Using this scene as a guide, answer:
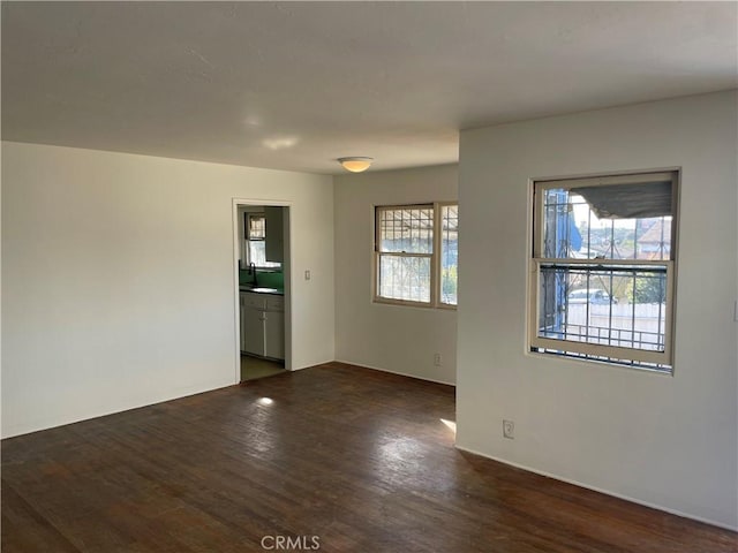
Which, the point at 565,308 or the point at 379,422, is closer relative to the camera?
the point at 565,308

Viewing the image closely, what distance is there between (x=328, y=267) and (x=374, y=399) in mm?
2103

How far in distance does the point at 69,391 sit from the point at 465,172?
3804 millimetres

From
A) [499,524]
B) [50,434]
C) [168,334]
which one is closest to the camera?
[499,524]

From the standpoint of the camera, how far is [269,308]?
6.83 metres

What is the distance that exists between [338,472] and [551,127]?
107 inches

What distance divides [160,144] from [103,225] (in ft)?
3.23

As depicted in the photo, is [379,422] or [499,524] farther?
[379,422]

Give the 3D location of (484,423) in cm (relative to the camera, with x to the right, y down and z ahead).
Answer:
(86, 109, 391)

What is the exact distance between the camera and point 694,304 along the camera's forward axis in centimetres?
296

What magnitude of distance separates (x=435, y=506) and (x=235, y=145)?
3.14 m

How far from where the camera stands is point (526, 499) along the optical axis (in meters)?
3.27

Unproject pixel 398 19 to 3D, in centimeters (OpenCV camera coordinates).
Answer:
(10, -89, 183)

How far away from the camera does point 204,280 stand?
5508mm

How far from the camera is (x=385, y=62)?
2.29 meters

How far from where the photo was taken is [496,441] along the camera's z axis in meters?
3.86

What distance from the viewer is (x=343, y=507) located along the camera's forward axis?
10.4ft

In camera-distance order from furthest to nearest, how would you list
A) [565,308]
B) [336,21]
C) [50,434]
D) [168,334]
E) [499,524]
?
[168,334]
[50,434]
[565,308]
[499,524]
[336,21]

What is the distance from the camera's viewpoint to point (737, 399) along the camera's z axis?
9.41 ft

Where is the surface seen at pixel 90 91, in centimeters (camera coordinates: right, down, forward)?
(-145, -97, 275)

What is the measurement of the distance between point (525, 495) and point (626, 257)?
5.29 feet

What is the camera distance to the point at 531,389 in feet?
12.0

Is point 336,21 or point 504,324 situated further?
point 504,324
